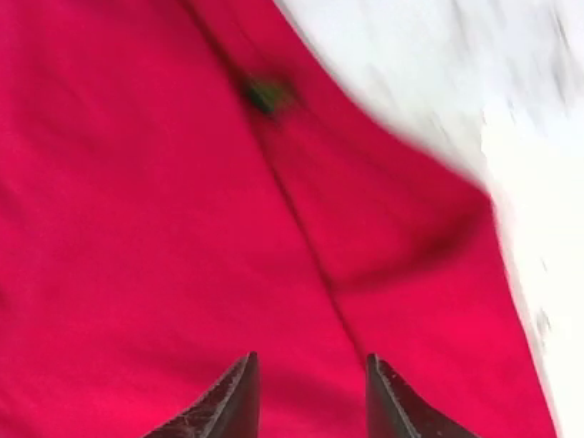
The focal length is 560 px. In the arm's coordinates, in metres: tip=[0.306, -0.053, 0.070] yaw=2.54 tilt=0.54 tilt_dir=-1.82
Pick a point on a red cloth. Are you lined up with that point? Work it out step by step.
Red cloth: pixel (93, 228)
Going straight down, the gripper lands at: (343, 295)
Offset right in the picture ≈ -0.095 m
Offset up in the picture ≈ 0.022 m
Picture right, in the arm's axes = (cos(yaw), sin(yaw)) = (cos(2.54), sin(2.54)) = (-0.824, 0.566)
Picture up, in the arm's axes = (-sin(yaw), cos(yaw)) = (-0.566, -0.824)
Move = offset right × picture right + offset up × picture up = -0.095 × (-0.824, 0.566) + 0.022 × (-0.566, -0.824) = (0.066, -0.072) m
Goal = tip + move = (0.306, -0.053) + (0.066, -0.072) = (0.372, -0.125) m
Length of the move = √(0.066² + (-0.072)²) = 0.098 m
Lined up (within 0.02 m)? 0.098 ≥ 0.02, so no
